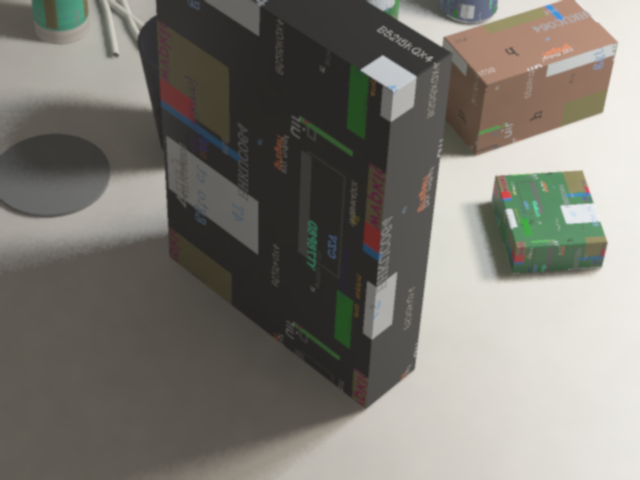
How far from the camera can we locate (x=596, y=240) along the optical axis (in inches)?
46.46

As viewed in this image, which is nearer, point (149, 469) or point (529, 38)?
point (149, 469)

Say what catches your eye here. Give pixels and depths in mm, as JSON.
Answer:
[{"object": "box", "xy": [548, 222], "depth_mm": 1192}]

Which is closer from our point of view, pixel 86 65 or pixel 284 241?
pixel 284 241

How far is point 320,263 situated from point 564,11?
0.387m

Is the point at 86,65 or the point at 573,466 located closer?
the point at 573,466

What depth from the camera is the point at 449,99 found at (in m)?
1.294

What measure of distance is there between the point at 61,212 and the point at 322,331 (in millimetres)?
258

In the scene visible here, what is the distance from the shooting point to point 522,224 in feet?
3.902

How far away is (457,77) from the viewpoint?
1.268m

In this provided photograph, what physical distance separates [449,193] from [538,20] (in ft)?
0.546

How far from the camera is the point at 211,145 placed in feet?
3.483

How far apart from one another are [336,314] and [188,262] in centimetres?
16.4

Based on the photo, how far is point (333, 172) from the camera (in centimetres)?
97.2

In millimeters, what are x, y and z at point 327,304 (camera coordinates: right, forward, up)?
(5, 1060, -44)

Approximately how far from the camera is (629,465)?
1.071 m

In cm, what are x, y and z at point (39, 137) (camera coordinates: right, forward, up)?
(-23.0, 127.7, 8.4)

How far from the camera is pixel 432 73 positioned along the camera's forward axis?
90.9cm
